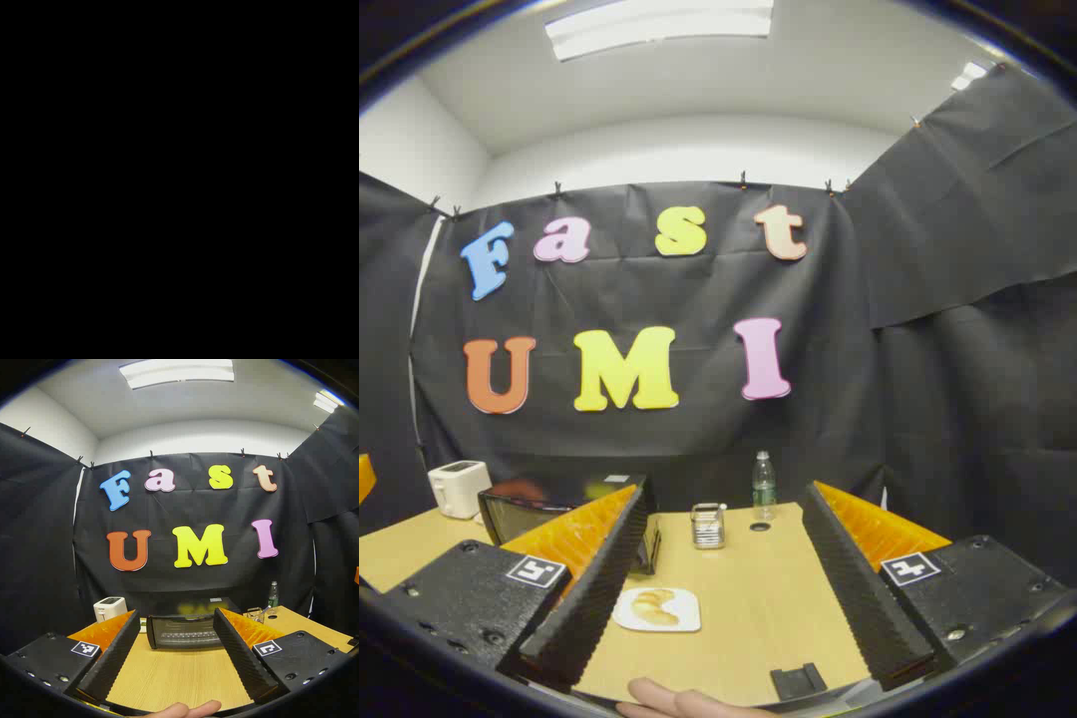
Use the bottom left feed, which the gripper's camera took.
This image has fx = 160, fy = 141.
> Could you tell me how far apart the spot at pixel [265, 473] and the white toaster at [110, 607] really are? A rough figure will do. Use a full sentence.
The estimated distance from the white toaster at [110, 607] to the spot at pixel [265, 473] is 141 cm.
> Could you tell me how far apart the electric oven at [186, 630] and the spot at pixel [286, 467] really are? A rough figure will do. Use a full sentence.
The estimated distance from the spot at pixel [286, 467] to the electric oven at [186, 630] is 146 cm.
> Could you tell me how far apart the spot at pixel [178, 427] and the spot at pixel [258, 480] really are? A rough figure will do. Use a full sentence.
The estimated distance from the spot at pixel [258, 480] to the spot at pixel [178, 427] is 118 cm.
